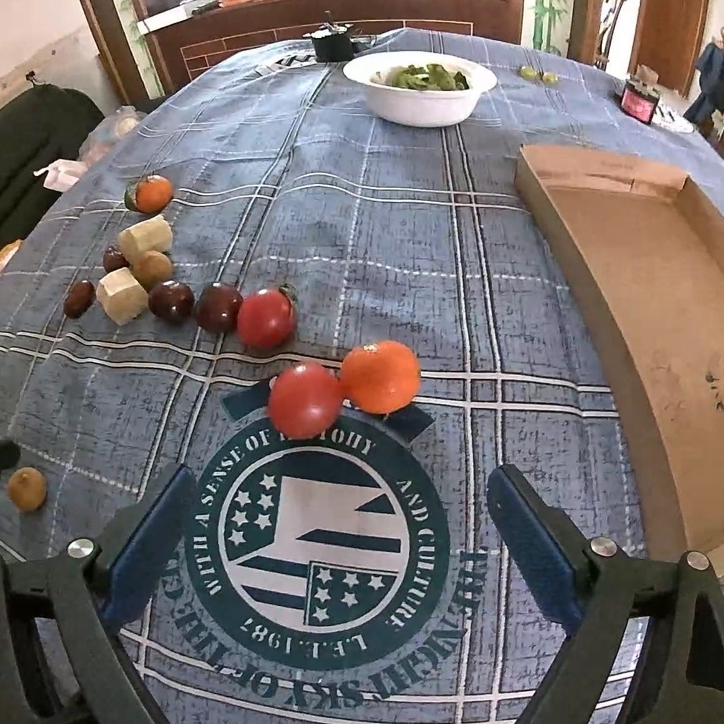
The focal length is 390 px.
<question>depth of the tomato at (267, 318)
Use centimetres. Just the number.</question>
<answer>19.0</answer>
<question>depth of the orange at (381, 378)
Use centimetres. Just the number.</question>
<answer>16.2</answer>
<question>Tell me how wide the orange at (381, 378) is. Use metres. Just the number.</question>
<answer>0.036</answer>
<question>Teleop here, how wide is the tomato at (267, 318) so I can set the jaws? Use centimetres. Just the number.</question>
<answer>3.2</answer>
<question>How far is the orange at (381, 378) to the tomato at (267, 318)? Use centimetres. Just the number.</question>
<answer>6.7</answer>
